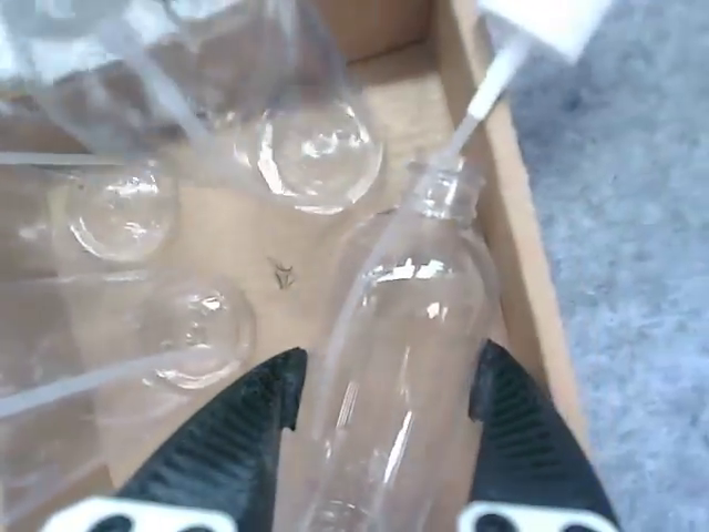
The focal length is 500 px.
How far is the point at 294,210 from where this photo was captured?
155 mm

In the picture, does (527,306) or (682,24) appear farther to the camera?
(682,24)

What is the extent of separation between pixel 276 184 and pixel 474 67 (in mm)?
73

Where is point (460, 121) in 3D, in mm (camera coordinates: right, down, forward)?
(25, -38, 132)

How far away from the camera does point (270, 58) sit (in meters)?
0.14

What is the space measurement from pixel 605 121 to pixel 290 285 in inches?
4.05

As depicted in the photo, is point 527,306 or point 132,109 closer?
point 527,306

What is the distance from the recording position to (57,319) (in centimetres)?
16.4

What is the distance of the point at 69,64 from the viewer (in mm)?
126

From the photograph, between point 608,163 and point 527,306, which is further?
point 608,163

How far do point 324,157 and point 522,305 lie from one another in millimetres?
74

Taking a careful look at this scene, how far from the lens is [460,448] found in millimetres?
147

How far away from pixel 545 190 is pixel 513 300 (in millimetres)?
39

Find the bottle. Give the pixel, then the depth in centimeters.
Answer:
(316,150), 15.2 centimeters

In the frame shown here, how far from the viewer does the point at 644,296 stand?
140 mm

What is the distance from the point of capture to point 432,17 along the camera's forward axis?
126 millimetres

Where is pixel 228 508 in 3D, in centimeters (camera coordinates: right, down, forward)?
(-2.1, 3.7, 7.7)

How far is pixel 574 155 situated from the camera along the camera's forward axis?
141 mm
